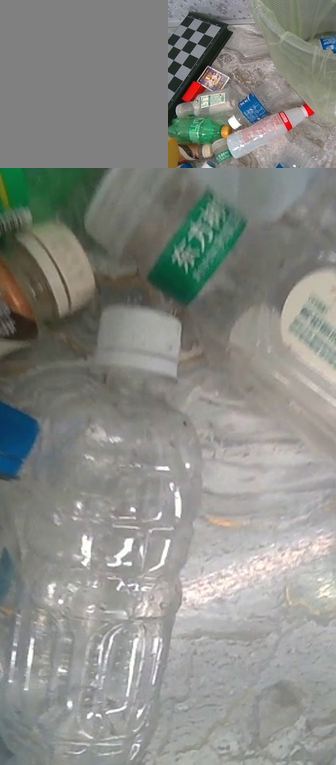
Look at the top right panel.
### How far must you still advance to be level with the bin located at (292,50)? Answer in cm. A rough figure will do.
8 cm.

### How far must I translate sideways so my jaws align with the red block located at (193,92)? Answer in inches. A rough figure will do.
7 in left.

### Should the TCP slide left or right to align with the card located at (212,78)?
Left.

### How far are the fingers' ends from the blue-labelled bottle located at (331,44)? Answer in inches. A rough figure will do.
14 in.

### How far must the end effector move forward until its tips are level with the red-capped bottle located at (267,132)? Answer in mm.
206 mm.

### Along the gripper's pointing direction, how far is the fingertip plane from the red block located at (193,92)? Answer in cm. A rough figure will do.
34 cm.

